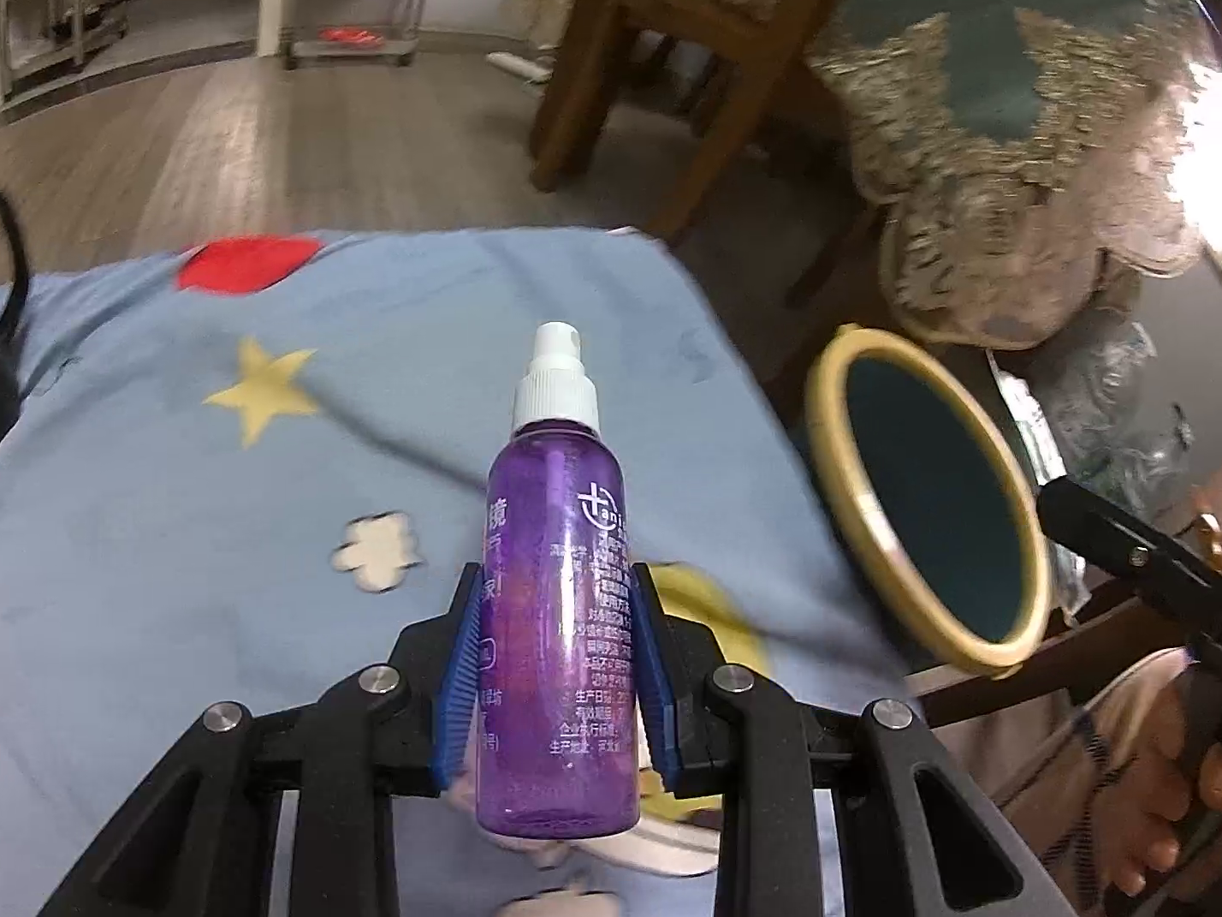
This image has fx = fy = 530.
If you swept your gaze across the photo from one side edge to the other, which edge, right or left, should you start from to reach the light-blue cartoon-print cloth at [133, 568] as early as possible?
Answer:
Left
If air were blown at the light-blue cartoon-print cloth at [133, 568] from the photo's middle outward, which way would the light-blue cartoon-print cloth at [133, 568] be pushed, right or left?
Answer:
Left
